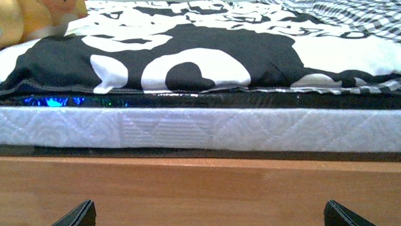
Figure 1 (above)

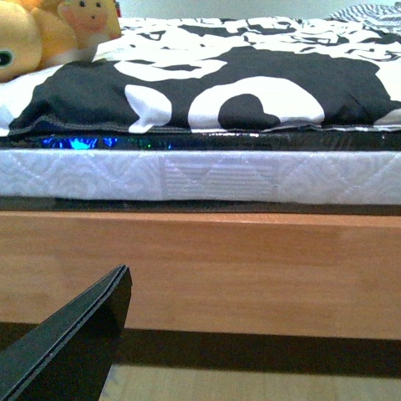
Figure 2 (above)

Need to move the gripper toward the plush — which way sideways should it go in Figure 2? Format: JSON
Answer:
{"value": "left"}
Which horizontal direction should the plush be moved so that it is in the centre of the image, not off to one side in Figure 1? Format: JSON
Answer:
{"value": "right"}
